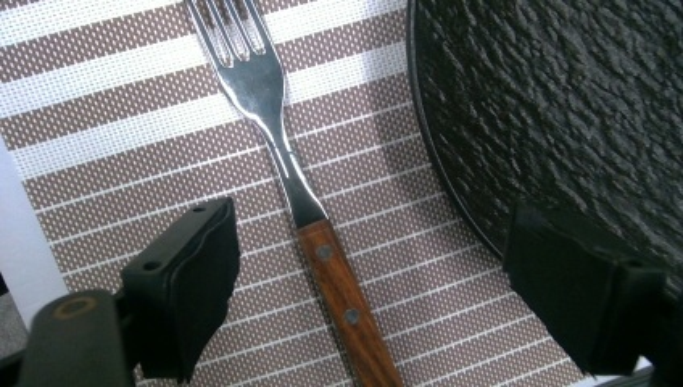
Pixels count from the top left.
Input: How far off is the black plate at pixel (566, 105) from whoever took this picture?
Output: 134mm
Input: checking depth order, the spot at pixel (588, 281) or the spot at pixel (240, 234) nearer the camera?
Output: the spot at pixel (588, 281)
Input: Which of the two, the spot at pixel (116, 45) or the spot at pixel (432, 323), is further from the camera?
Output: the spot at pixel (432, 323)
